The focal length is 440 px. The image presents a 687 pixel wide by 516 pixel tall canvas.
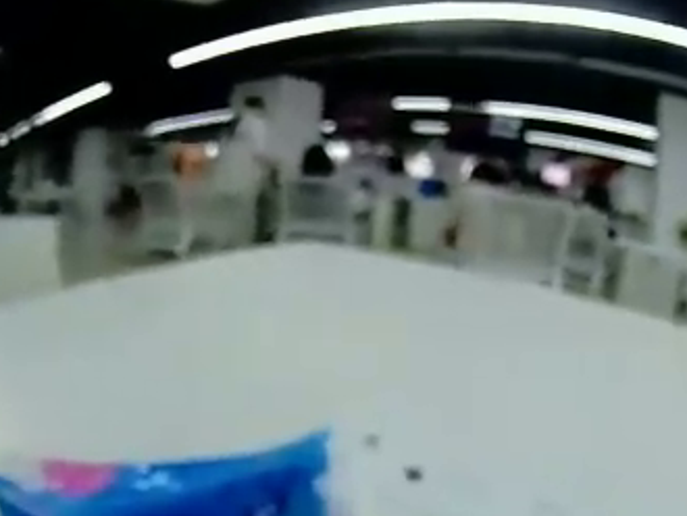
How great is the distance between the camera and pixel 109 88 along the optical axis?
4.398 meters

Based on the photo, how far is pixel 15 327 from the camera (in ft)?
1.177

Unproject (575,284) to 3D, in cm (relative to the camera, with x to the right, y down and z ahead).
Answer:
(143.6, 9.4, 247.9)

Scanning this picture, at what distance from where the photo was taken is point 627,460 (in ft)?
0.693

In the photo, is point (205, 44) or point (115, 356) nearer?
point (115, 356)

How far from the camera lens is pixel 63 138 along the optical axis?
423.4 cm

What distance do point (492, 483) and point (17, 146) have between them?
5350mm

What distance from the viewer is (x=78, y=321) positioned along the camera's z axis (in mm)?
384

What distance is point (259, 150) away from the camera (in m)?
3.262

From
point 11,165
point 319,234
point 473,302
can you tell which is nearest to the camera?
point 473,302

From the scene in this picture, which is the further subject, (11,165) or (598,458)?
(11,165)

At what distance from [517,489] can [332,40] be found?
5.237m

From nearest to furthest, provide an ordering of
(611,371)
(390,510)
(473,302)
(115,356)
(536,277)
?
(390,510) → (115,356) → (611,371) → (473,302) → (536,277)

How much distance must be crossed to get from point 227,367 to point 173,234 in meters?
2.691

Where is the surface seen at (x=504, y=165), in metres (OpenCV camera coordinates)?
(1.138, -0.691, 2.964)

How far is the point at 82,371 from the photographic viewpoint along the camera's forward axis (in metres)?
0.278

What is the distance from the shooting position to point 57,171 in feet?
13.821

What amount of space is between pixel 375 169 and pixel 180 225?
4.991ft

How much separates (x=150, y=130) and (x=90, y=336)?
5.100 metres

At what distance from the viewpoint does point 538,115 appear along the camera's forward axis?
484.3 centimetres

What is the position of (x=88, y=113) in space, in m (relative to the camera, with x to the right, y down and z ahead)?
(-2.852, -1.849, 4.380)

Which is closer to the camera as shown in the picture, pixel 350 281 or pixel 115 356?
pixel 115 356

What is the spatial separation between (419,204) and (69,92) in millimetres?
4146
